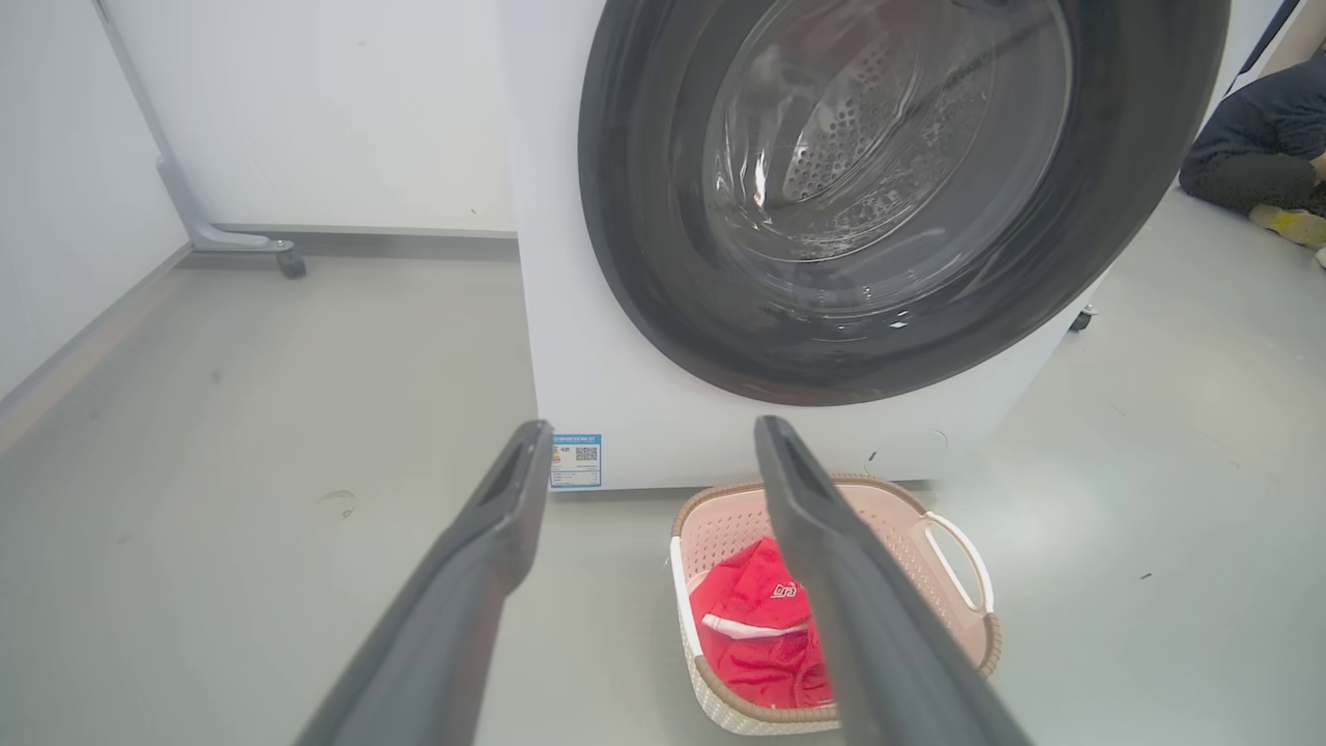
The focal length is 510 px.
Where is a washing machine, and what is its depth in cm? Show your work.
Pixel: (840, 184)
Endpoints: (519, 244), (1124, 244)
Apparent size = 1124 - 519 = 605 px
Actual size ~ 49.9 cm
Distance = focal length * actual size / apparent size = 510 * 49.9 / 605 = 42.1 cm
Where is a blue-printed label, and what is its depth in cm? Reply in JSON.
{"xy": [577, 449], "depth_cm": 63.0}
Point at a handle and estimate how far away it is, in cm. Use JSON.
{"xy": [937, 519], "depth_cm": 54.3}
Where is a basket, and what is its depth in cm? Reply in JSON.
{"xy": [720, 524], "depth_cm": 59.1}
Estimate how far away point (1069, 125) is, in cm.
36.4
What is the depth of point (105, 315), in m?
0.844
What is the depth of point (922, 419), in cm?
64.8
